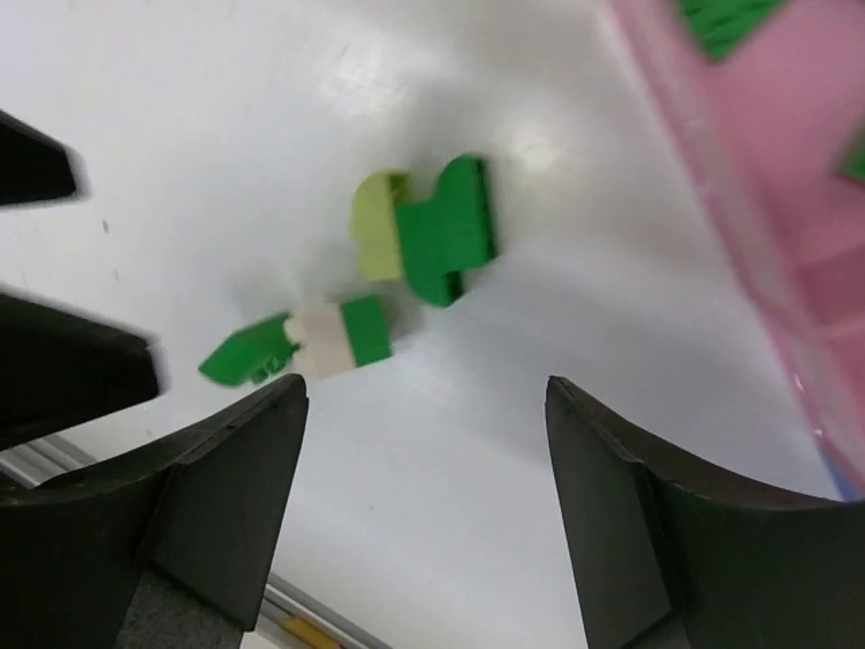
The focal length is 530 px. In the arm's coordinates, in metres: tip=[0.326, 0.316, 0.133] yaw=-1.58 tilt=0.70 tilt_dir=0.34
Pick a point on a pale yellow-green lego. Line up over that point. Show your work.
Pale yellow-green lego: pixel (383, 189)
Where the gripper would land: (502, 309)
Offset right in the image ≈ -0.048 m
Offset up in the image ≈ 0.057 m
Image right, in the arm's axes = (cos(yaw), sin(yaw)) = (cos(-1.58), sin(-1.58)) = (-0.009, -1.000)
Image up, in the arm's axes = (-sin(yaw), cos(yaw)) = (1.000, -0.009)
Move = offset right · image right + offset up · image up = -0.048 · (-0.009, -1.000) + 0.057 · (1.000, -0.009) = (0.057, 0.047) m
Target = tip + move = (0.326, 0.316) + (0.057, 0.047) = (0.383, 0.363) m
Length of the move = √(0.057² + 0.047²) = 0.074 m
Lined up to begin with (within 0.02 m)? 0.074 ≥ 0.02, so no
